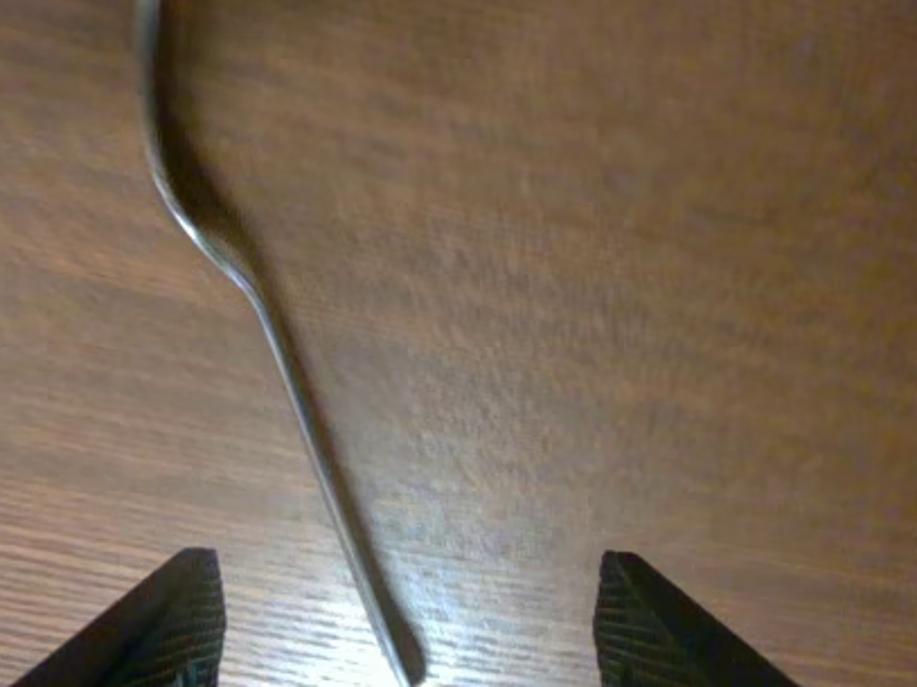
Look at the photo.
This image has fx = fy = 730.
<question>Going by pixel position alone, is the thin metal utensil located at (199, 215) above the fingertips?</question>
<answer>Yes</answer>
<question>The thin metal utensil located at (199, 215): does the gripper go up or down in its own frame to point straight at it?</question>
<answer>Up</answer>
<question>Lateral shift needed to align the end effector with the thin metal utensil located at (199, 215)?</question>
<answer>1.8 in left</answer>
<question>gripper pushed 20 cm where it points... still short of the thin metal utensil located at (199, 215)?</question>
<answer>No</answer>
